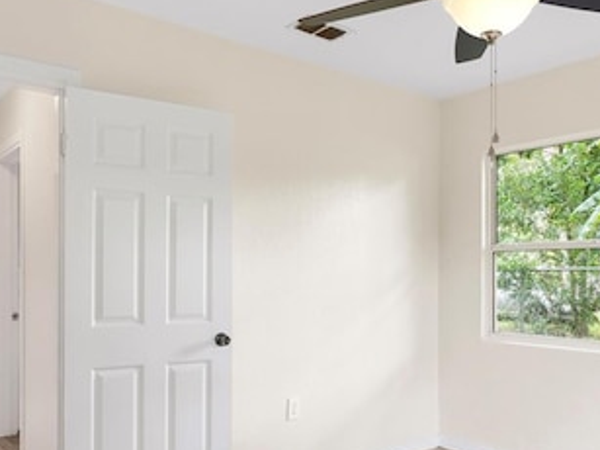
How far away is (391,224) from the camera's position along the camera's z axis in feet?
13.8

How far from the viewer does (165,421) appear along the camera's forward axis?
2995mm

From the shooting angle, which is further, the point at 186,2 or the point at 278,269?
the point at 278,269

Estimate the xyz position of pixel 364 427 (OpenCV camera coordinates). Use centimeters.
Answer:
(43, 132, 396)

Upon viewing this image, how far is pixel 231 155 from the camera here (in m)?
3.39

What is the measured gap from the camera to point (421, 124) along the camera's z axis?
4419 millimetres

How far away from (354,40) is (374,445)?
252 centimetres

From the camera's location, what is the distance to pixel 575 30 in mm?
3161

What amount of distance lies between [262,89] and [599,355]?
245cm

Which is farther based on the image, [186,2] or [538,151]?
[538,151]

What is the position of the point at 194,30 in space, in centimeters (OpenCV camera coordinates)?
(-54, -101, 338)

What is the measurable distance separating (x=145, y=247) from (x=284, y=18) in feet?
4.32

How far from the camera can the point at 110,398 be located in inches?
113

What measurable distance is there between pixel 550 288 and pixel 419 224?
1008 mm

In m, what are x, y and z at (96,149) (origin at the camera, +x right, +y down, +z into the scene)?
(-0.91, -0.33, 2.92)

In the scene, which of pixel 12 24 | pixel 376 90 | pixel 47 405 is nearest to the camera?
pixel 12 24

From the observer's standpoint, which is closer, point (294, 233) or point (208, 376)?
point (208, 376)

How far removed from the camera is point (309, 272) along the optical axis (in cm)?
378

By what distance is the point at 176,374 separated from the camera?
304 cm

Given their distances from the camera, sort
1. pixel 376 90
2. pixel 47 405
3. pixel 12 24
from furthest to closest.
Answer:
1. pixel 376 90
2. pixel 47 405
3. pixel 12 24

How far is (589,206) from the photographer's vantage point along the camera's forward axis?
361 cm

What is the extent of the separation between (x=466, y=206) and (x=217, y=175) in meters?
1.90

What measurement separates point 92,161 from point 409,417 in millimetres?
2673
